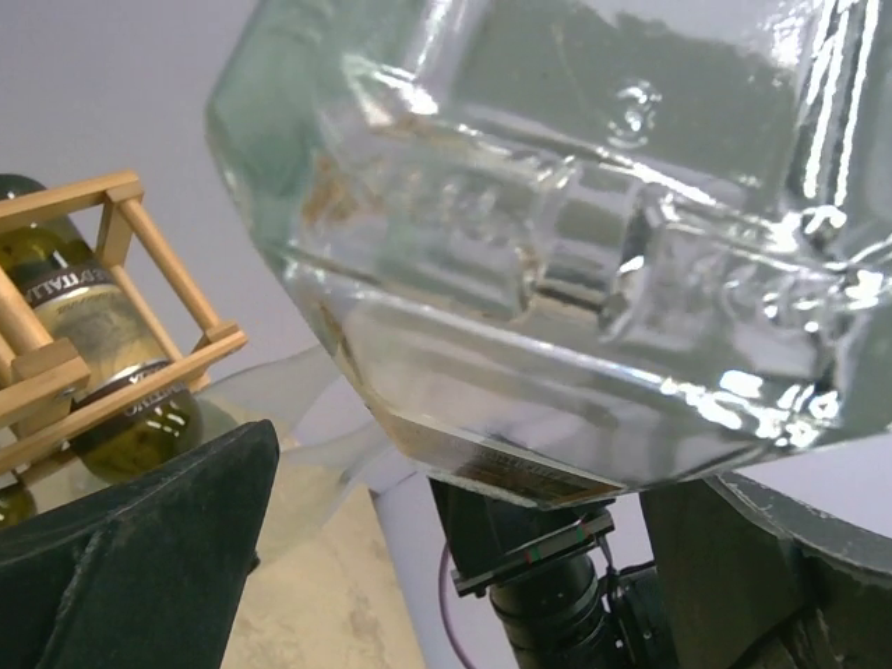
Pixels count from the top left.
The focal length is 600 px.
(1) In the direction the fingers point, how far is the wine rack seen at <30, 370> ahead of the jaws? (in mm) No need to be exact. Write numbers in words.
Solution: Sixty millimetres.
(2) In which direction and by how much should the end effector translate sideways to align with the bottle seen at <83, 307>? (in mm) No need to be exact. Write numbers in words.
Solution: Two hundred thirty-six millimetres left.
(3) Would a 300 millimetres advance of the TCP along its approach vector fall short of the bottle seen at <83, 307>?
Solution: No.
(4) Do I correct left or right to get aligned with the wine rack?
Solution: Left.
